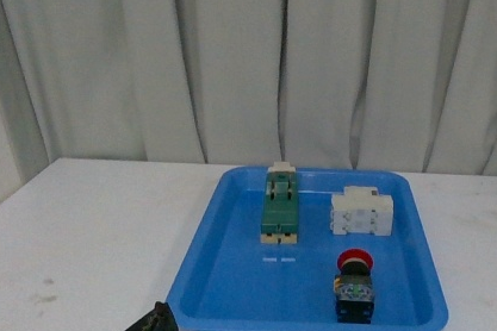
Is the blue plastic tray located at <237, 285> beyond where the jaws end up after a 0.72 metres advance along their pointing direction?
No
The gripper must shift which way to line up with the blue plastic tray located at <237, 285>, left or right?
Left
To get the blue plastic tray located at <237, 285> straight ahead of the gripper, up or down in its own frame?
Down
